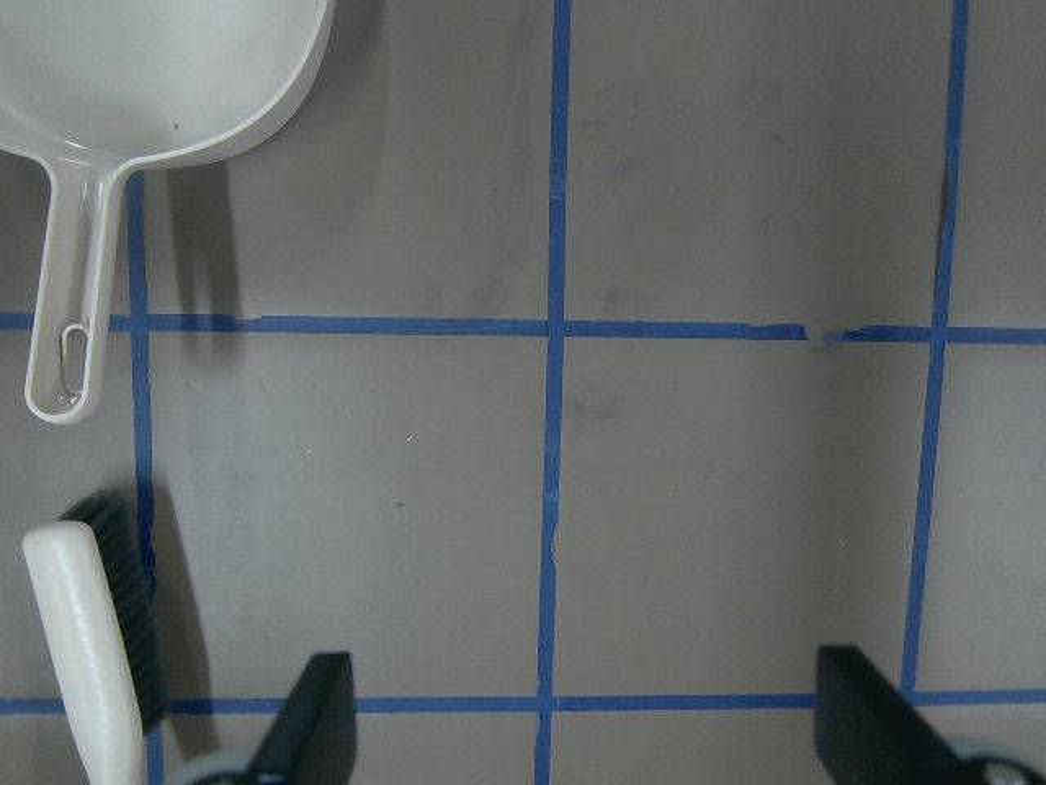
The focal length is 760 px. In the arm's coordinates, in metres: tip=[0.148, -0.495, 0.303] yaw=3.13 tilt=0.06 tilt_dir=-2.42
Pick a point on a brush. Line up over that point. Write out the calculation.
Brush: pixel (82, 556)
Going straight down, the gripper lands at: (528, 461)
Offset right in the picture ≈ -0.240 m
Offset up in the picture ≈ -0.037 m
Picture right, in the arm's axes = (cos(yaw), sin(yaw)) = (cos(3.13), sin(3.13)) = (-1.000, 0.012)
Picture up, in the arm's axes = (-sin(yaw), cos(yaw)) = (-0.012, -1.000)
Move = offset right * picture right + offset up * picture up = -0.240 * (-1.000, 0.012) + (-0.037) * (-0.012, -1.000) = (0.240, 0.034) m
Goal = tip + move = (0.148, -0.495) + (0.240, 0.034) = (0.388, -0.461) m
Distance to move = sqrt(0.240^2 + 0.034^2) = 0.242 m
Lined up already (within 0.02 m)? 0.242 >= 0.02, so no
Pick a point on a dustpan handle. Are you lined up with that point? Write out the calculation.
Dustpan handle: pixel (71, 326)
Going straight down, the gripper lands at: (528, 461)
Offset right in the picture ≈ -0.224 m
Offset up in the picture ≈ 0.083 m
Picture right, in the arm's axes = (cos(yaw), sin(yaw)) = (cos(3.13), sin(3.13)) = (-1.000, 0.012)
Picture up, in the arm's axes = (-sin(yaw), cos(yaw)) = (-0.012, -1.000)
Move = offset right * picture right + offset up * picture up = -0.224 * (-1.000, 0.012) + 0.083 * (-0.012, -1.000) = (0.223, -0.086) m
Goal = tip + move = (0.148, -0.495) + (0.223, -0.086) = (0.371, -0.581) m
Distance to move = sqrt(0.223^2 + (-0.086)^2) = 0.239 m
Lined up (within 0.02 m)? 0.239 >= 0.02, so no
